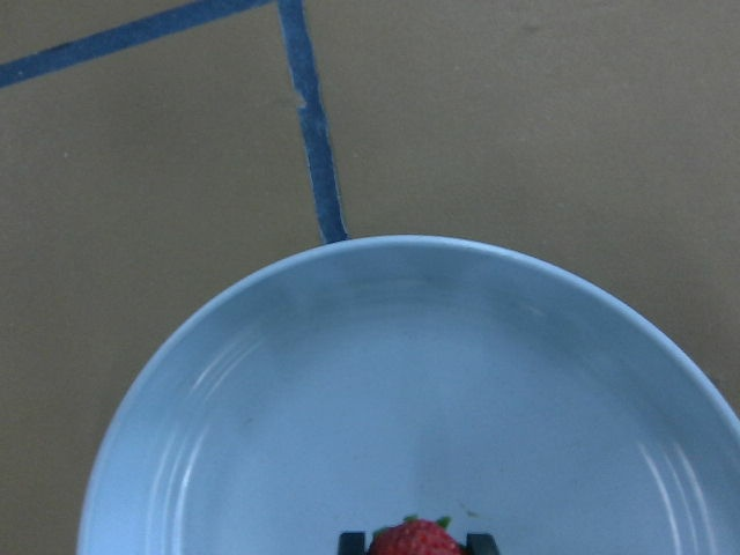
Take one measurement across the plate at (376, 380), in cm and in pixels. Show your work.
Actual span ≈ 16.7 cm
Edge pixels: (127, 395), (718, 395)
Apparent span = 718 − 127 = 591 px
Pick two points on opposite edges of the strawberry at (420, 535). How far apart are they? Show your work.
Actual span ≈ 2.2 cm
Edge pixels: (374, 535), (449, 535)
Apparent span = 449 − 374 = 75 px
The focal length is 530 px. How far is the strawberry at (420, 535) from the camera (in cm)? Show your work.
Distance = focal length × actual span ÷ apparent span = 530 × 2.2 ÷ 75 = 15.5 cm
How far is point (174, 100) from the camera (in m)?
0.200
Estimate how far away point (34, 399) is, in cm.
20.1
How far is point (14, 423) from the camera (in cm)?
20.1
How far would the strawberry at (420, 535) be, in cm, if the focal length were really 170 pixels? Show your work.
Distance = focal length × actual span ÷ apparent span = 170 × 2.2 ÷ 75 = 5.0 cm
